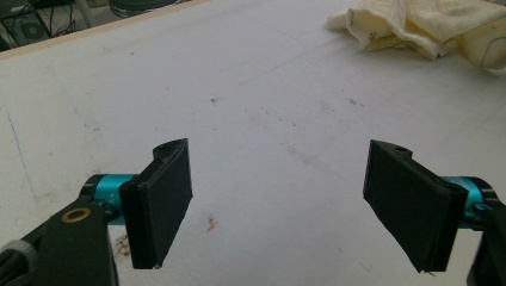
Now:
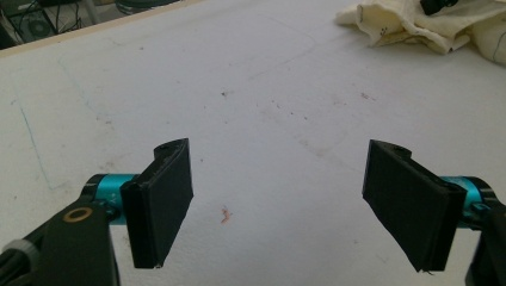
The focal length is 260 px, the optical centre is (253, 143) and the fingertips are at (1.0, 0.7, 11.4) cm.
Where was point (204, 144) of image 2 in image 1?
[193, 152]
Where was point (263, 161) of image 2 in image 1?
[250, 168]
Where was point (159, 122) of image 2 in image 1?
[147, 129]
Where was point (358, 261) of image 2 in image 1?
[342, 270]
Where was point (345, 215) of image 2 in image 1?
[331, 222]
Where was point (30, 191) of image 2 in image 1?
[15, 200]
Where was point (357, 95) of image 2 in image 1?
[346, 101]
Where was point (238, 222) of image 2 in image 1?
[223, 230]
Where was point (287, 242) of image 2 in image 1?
[271, 251]
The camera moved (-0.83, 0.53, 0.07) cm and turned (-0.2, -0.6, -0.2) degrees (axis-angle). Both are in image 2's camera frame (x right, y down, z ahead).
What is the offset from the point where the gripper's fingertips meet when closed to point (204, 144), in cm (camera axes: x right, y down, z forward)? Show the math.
In image 1: (193, 152)
Lens distortion: small
Without the rotation = (193, 152) rotated by (0.2, 0.6, 0.2) degrees = (196, 151)
Parallax in x = 196 - 204 = -8 px, too small to triangulate
Depth: about 22.7 cm
Right of the camera = (x - centre x) * depth / focal length = (204 - 253) * 22.7 / 260 = -4.3 cm
Down from the camera = (y - centre y) * depth / focal length = (144 - 143) * 22.7 / 260 = 0.1 cm
From the fingertips = (right, down, depth) - fingertips = (-4.3, 0.1, 22.7) - (1.0, 0.7, 11.4) = (-5.3, -0.6, 11.3) cm
Between the fingers? no
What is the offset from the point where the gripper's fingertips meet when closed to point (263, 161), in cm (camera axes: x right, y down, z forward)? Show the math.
In image 1: (250, 168)
Lens distortion: small
Without the rotation = (250, 168) rotated by (0.2, 0.6, 0.2) degrees = (253, 167)
Parallax in x = 253 - 263 = -10 px
Pixels from centre = 253 - 253 = 0 px
Depth = (focal length * move right - pixels from centre * move ahead) / parallax = (260 * (-0.83) - 0 * 0.07) / (-10) = (-215.8 - 0) / (-10) = -215.8 / (-10) = 21.6 cm
Right of the camera = (x - centre x) * depth / focal length = (263 - 253) * 21.6 / 260 = 0.8 cm
Down from the camera = (y - centre y) * depth / focal length = (161 - 143) * 21.6 / 260 = 1.5 cm
From the fingertips = (right, down, depth) - fingertips = (0.8, 1.5, 21.6) - (1.0, 0.7, 11.4) = (-0.2, 0.8, 10.2) cm
Between the fingers? no
